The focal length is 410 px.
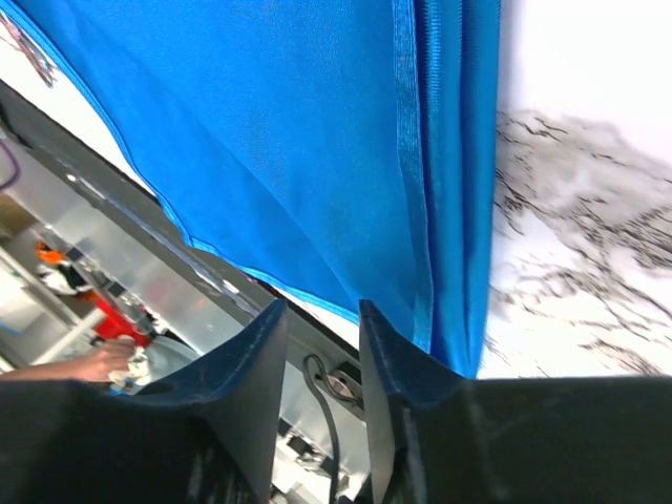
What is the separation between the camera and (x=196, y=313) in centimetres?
53.4

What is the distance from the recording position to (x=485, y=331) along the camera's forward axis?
17.7 cm

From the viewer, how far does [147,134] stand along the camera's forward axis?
23.2cm

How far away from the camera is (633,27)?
0.251ft

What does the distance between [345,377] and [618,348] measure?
0.735ft

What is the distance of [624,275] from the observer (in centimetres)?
11.6

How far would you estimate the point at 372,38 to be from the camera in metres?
0.104

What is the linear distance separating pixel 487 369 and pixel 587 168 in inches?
4.90

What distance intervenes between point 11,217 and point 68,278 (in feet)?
1.886

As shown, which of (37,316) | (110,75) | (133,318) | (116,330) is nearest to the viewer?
(110,75)

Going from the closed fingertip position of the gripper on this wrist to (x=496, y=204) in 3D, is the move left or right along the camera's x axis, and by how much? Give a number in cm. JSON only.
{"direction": "right", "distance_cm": 5.4}

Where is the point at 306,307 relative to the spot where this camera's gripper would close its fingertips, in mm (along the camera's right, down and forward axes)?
(-17, 17, 138)

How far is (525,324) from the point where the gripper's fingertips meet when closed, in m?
0.079

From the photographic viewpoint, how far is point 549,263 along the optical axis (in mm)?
129

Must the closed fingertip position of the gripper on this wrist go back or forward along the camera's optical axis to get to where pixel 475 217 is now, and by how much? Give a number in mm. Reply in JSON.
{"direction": "back", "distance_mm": 26}

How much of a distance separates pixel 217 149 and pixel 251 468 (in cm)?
15.4

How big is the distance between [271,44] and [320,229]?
74 mm

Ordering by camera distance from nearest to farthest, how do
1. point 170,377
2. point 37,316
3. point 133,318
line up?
1. point 170,377
2. point 133,318
3. point 37,316

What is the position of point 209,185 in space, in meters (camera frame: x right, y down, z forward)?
(-0.072, -0.038, 0.230)

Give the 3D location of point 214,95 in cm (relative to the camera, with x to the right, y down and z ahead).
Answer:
(-4.8, -6.2, 15.9)

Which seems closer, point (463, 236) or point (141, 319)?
point (463, 236)

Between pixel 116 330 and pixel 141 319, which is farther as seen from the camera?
pixel 116 330

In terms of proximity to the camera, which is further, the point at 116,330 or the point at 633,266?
the point at 116,330

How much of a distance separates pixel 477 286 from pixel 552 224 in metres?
0.035

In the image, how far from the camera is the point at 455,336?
0.524 ft

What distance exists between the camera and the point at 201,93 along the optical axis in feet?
0.537

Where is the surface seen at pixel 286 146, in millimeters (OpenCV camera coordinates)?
(-20, -40, 154)
